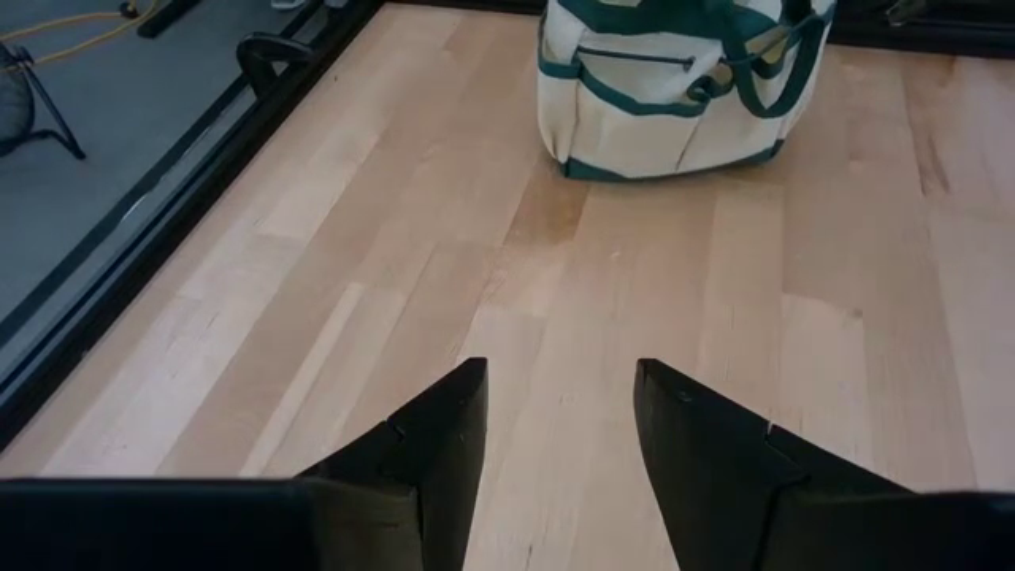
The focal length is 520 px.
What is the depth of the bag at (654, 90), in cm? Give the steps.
True size ≈ 17.8 cm
Edge pixels: (538, 90), (812, 90)
Size in pixels = 812 - 538 = 274 px
Depth = focal length * true size / size in pixels = 520 * 17.8 / 274 = 33.8 cm
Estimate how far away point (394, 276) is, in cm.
35.7
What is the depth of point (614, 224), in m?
0.371
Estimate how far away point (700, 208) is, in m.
0.375
